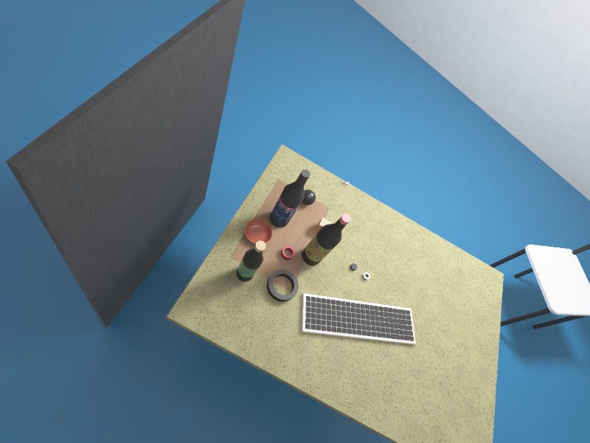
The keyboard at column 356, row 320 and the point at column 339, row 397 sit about 10.1 inches from each other.
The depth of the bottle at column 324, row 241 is 45.0 inches.
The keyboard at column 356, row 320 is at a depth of 48.7 inches.
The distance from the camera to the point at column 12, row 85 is 83.1 inches.
